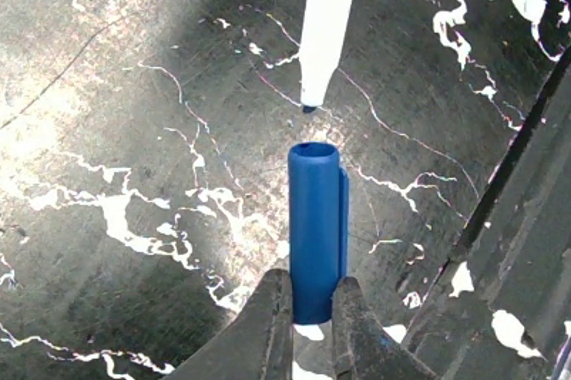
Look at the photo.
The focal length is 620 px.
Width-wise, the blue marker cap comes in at 1.2 cm.
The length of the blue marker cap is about 4.0 cm.
